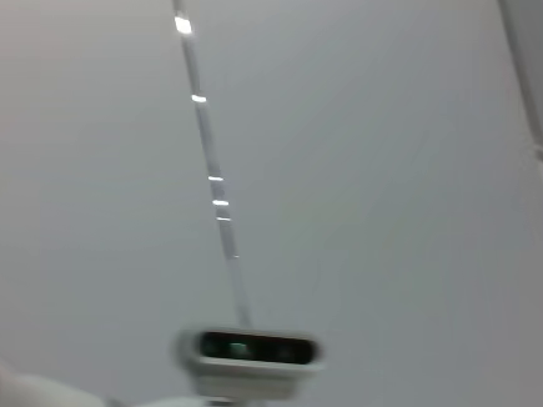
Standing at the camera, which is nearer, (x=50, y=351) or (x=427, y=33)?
(x=50, y=351)

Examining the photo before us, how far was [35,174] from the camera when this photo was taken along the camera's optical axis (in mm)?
842

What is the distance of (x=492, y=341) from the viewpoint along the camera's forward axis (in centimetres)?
88.9

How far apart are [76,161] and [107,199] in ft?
0.18

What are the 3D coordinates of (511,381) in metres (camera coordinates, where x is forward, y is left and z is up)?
(0.885, -0.283, -0.210)

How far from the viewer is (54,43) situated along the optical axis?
856mm

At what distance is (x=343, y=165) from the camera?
0.89 m

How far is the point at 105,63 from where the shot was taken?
863mm

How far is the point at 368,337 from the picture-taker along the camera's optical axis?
0.87 metres

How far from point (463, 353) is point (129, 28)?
54.0 cm

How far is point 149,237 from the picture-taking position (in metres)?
0.85

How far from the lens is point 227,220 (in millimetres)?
869

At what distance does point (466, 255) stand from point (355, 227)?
13.9 cm

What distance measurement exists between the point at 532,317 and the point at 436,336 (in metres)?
0.12

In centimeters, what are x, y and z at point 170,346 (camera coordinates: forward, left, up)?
(83.5, 11.2, -15.8)

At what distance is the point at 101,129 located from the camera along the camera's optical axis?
856 millimetres

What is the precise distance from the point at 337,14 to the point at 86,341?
1.563 feet

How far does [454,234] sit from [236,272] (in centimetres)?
26.6

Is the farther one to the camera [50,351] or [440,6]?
[440,6]

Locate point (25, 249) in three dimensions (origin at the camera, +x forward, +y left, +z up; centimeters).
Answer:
(82.8, 26.6, -5.0)
